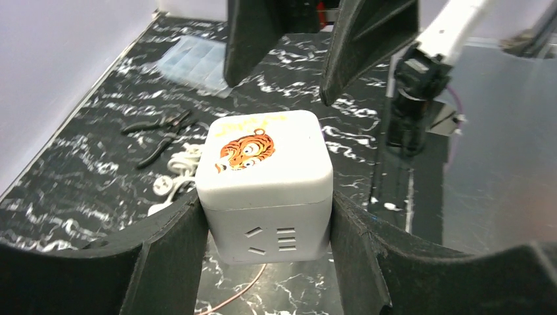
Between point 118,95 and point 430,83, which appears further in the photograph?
point 118,95

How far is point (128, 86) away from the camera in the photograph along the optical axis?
724mm

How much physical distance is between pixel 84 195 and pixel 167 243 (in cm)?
58.6

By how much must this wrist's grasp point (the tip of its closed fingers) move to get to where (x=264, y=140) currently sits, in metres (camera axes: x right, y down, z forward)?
(-0.001, -0.026, -0.027)

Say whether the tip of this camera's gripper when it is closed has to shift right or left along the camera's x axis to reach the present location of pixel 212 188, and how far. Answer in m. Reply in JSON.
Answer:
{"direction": "left", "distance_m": 0.021}

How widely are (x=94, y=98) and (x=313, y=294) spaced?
686mm

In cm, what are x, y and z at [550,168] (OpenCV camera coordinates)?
(49.9, 1.5, 50.6)

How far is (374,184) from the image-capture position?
519mm

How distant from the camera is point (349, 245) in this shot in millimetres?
106

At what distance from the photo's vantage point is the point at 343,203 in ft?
0.391

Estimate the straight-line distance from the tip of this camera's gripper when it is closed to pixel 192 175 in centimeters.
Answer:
42.3

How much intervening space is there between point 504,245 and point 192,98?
66.7 cm

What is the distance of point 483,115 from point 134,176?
72.5 cm

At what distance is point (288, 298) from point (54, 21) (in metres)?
0.765

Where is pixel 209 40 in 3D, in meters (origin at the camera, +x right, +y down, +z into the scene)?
(-0.181, -0.338, 0.797)

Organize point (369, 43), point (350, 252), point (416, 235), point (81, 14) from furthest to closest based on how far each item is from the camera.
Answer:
point (81, 14)
point (416, 235)
point (369, 43)
point (350, 252)

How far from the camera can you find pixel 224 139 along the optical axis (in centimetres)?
12.5

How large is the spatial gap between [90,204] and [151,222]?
55.5 cm

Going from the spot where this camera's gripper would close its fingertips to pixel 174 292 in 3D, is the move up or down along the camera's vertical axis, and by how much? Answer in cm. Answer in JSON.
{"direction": "down", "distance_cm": 2.6}

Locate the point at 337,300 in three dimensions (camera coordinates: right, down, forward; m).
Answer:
(0.096, 0.210, 0.421)

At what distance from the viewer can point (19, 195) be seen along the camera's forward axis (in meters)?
0.575

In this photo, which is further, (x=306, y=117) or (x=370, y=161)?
(x=370, y=161)

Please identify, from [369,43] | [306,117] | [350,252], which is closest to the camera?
[350,252]

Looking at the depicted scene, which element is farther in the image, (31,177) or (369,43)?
(31,177)

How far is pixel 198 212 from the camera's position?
0.122 m

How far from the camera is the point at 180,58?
2.319 feet

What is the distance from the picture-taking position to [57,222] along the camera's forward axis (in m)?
0.533
